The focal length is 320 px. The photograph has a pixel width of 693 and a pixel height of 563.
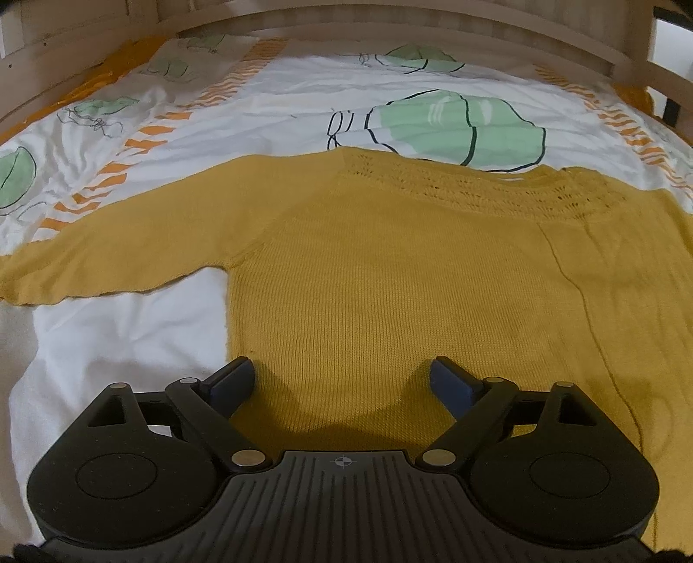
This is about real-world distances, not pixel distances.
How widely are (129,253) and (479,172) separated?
0.272 metres

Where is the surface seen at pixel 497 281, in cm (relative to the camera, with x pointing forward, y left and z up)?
(15.3, -8.0, 0.4)

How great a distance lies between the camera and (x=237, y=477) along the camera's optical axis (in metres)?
0.054

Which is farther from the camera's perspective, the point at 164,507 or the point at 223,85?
the point at 223,85

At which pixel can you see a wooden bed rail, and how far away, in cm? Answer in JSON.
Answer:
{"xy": [390, 21], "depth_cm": 75.1}

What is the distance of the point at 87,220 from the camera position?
0.211 metres

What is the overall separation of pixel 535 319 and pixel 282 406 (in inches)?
4.79

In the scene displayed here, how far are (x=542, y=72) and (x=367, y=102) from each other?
0.680 meters

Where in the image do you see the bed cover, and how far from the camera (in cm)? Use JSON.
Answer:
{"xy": [282, 100], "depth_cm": 37.8}

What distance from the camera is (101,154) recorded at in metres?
0.330

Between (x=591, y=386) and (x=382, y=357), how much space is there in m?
0.099

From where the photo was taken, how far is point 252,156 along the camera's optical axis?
0.830ft

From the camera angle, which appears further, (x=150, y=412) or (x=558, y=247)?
(x=558, y=247)

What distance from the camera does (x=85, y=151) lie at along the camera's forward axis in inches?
12.85

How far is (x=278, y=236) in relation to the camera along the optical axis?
17.9 centimetres

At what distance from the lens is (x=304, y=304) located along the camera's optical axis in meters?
0.146

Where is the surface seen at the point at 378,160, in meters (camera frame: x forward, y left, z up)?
(0.252, -0.030, 0.108)

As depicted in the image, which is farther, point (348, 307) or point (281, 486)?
point (348, 307)

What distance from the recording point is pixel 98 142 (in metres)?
0.342

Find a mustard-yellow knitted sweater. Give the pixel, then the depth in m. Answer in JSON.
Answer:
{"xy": [390, 277], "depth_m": 0.157}
